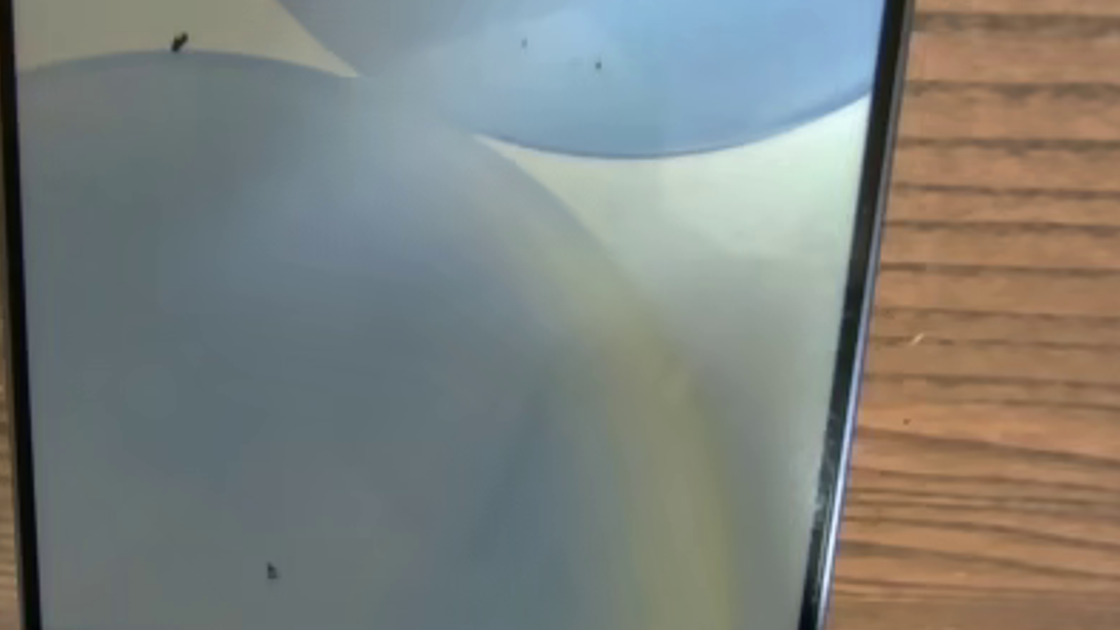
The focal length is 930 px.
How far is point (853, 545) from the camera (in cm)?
19.5
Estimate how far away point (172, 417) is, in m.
0.079
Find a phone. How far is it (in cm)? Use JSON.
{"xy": [446, 146], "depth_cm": 7.3}
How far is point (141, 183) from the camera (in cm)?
7.3
